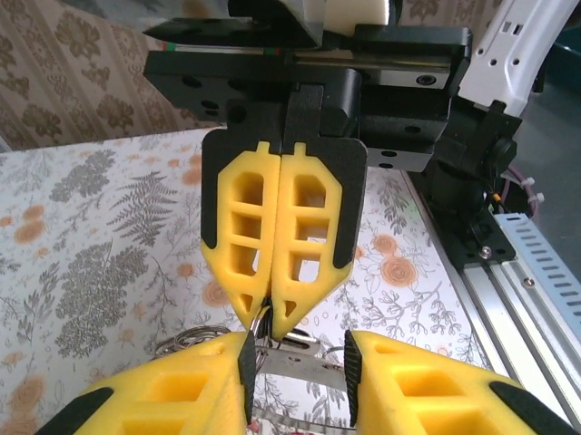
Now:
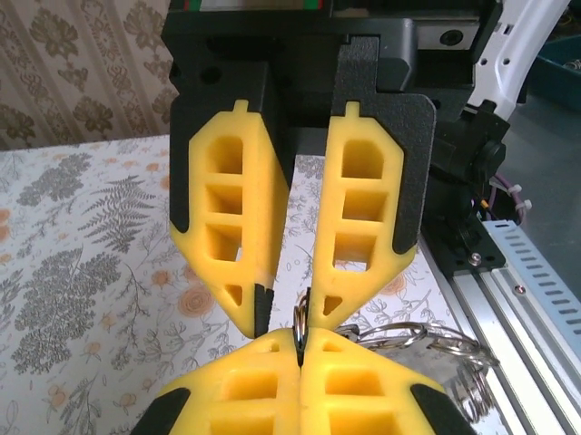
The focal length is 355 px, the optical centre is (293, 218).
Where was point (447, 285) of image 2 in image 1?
[457, 277]
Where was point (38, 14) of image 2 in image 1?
[63, 17]
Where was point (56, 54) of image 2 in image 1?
[80, 55]
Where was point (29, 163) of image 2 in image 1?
[58, 160]
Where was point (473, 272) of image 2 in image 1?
[483, 265]
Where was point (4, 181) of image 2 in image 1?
[37, 178]
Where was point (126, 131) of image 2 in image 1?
[147, 127]
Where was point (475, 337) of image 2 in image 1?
[483, 327]
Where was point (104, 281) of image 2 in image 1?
[134, 273]
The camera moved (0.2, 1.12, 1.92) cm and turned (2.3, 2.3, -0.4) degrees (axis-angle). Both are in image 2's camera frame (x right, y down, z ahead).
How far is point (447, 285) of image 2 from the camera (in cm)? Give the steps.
Same point in image 1: (457, 277)
Lens distortion: small
With the camera's turn undone = (457, 277) rotated by (-2.3, -2.3, 0.4) degrees = (441, 292)
Shift in y = 292 − 285 = 7 px, too small to triangulate
Depth by eye ≈ 37.4 cm
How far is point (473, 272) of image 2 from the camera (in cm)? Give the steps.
Same point in image 1: (483, 265)
Lens distortion: small
With the camera's turn undone = (483, 265) rotated by (-2.3, -2.3, 0.4) degrees = (466, 280)
Shift in y = 280 − 272 = 8 px, too small to triangulate
Depth by eye ≈ 37.9 cm
